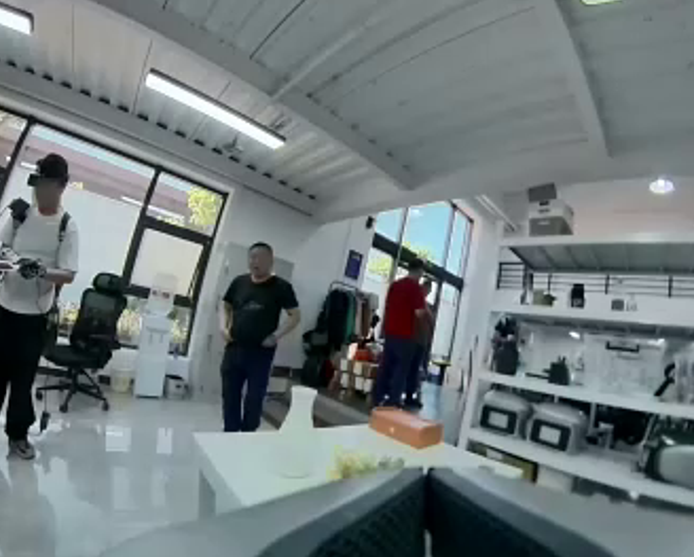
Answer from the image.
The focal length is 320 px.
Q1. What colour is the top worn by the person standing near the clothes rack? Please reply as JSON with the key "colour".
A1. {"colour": "red"}

Q2. In this photo, does the vase at x=301, y=407 lie less than 1.4 feet from the point the shot was taken from? Yes or no?
A2. No

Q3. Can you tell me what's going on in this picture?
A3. Several people are standing in a bright room with large windows, a white table, an office chair, a rack of clothes and shelves full of equipment.

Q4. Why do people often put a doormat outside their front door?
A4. It lets people wipe dirt and water off their shoes before they come inside.

